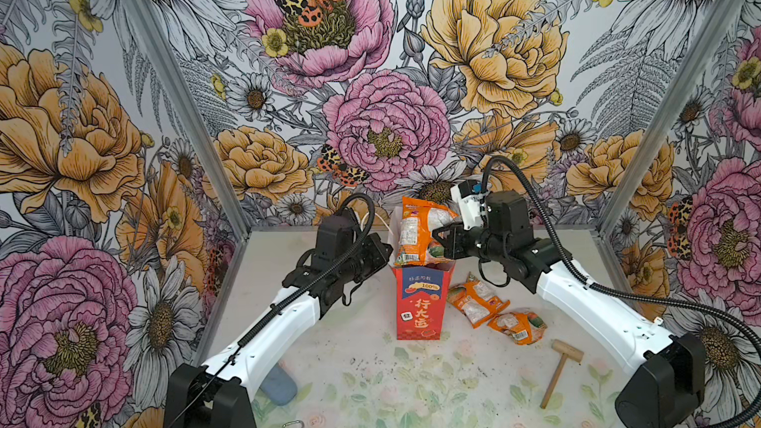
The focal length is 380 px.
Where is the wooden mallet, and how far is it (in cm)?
(567, 351), 94.2 cm
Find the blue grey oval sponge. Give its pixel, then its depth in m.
(282, 389), 0.879 m
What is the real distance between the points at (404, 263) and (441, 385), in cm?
31.4
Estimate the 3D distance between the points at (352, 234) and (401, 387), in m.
0.432
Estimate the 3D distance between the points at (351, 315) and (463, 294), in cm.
31.1
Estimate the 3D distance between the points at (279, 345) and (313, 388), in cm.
42.9
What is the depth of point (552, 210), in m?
1.237
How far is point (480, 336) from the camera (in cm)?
99.2
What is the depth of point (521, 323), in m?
0.919
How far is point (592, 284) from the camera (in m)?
0.530
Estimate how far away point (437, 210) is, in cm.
80.3
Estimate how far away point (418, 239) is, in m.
0.811
